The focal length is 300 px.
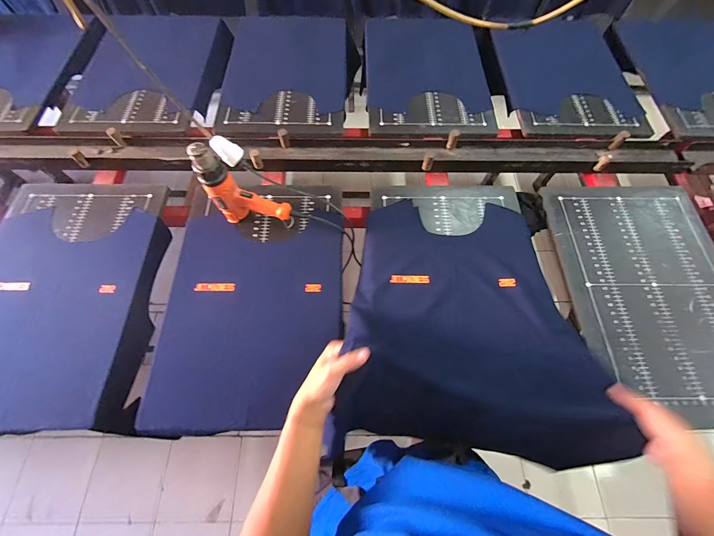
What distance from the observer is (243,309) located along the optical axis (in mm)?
718

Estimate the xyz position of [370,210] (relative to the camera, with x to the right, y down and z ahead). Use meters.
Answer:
(0.036, -0.156, 0.818)

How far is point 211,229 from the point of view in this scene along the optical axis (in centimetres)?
78.3

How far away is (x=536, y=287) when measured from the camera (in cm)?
72.6

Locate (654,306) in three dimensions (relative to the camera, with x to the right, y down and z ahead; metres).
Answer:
(0.714, 0.091, 0.722)

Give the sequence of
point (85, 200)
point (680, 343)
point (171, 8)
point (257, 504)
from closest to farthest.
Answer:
1. point (257, 504)
2. point (680, 343)
3. point (85, 200)
4. point (171, 8)

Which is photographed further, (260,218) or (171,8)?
(171,8)

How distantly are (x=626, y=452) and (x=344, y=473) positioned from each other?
0.51 meters

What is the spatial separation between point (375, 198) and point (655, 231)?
2.467 ft

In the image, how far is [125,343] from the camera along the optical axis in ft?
2.36

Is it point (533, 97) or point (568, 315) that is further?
point (533, 97)

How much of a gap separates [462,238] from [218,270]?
624 millimetres

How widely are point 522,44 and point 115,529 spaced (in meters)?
2.67

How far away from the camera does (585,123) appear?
38.43 inches

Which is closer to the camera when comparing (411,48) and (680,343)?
(680,343)

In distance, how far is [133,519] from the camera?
1.35 m

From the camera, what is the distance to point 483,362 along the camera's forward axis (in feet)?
2.01

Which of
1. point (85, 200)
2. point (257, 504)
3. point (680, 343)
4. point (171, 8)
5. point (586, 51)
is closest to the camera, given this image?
point (257, 504)

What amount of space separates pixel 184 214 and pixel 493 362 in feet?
2.90

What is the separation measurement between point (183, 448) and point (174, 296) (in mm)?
1195

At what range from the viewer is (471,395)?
1.976 feet

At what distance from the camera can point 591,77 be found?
1071 millimetres

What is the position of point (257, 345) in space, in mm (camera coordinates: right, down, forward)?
(-232, 181, 704)
